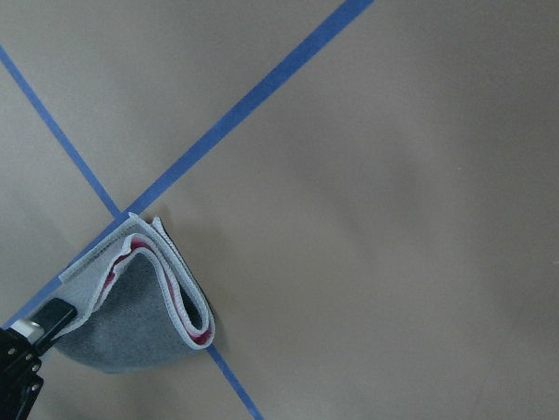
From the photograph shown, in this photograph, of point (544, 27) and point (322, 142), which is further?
point (322, 142)

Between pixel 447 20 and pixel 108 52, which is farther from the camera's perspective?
pixel 108 52

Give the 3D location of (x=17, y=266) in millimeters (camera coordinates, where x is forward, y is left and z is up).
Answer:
(422, 262, -57)

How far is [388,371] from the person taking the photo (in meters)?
0.279

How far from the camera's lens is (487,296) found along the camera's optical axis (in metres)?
0.237

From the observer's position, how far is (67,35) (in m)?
0.303

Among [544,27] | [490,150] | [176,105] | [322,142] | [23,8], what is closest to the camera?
[544,27]

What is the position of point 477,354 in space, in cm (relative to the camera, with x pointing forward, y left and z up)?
(25.0, -11.6, -8.5)

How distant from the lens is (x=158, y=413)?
0.397 m

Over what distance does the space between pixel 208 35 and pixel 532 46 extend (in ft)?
0.568

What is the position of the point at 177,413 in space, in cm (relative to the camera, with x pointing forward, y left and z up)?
(38.5, 9.2, -18.5)

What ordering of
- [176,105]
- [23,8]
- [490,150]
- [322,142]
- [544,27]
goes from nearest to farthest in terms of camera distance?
1. [544,27]
2. [490,150]
3. [322,142]
4. [176,105]
5. [23,8]

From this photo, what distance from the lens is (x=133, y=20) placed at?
10.90 inches

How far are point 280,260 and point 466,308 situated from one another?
117 millimetres

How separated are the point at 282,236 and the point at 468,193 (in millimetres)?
115

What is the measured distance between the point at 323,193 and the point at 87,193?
0.666 feet

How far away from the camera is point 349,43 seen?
22.6 centimetres

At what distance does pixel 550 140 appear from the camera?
0.202 metres

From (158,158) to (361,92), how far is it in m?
0.152

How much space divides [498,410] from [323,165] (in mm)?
180

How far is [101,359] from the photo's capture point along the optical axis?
14.23 inches

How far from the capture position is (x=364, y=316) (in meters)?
0.274

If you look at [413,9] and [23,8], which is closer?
[413,9]
